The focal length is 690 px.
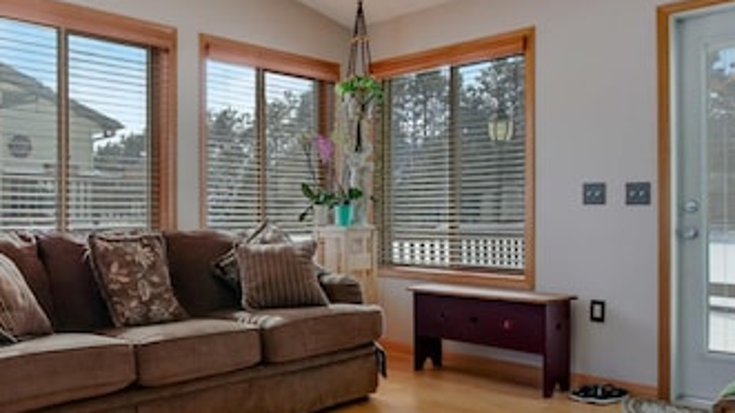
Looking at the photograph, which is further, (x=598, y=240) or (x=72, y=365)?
(x=598, y=240)

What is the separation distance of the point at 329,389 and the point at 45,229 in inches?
74.0

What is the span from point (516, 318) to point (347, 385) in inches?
44.7

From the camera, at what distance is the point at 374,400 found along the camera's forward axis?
3947 mm

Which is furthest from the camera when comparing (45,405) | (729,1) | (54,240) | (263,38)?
(263,38)

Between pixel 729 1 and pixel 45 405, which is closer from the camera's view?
pixel 45 405

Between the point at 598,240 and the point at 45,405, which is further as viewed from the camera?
the point at 598,240

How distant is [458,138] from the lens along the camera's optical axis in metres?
5.09

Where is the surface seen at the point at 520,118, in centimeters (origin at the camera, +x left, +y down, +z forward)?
(-98, -58, 475)

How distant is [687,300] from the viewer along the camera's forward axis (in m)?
4.12

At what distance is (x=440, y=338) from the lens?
4617 mm

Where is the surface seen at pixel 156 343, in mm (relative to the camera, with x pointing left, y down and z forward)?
(915, 591, 2866)

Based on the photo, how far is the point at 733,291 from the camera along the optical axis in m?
4.00

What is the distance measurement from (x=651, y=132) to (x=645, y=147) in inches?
3.6

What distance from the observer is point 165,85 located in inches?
173

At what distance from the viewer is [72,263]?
3311 mm

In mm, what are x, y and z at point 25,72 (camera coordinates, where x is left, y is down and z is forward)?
(1991, -786, 3775)

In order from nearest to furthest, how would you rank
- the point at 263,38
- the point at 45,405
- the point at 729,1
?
the point at 45,405 < the point at 729,1 < the point at 263,38

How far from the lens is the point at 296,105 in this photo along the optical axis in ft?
17.7

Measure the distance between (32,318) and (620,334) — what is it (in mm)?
3242

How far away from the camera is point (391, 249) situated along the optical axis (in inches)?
216

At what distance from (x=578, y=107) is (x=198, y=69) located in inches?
95.3

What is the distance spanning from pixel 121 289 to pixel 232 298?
0.76m
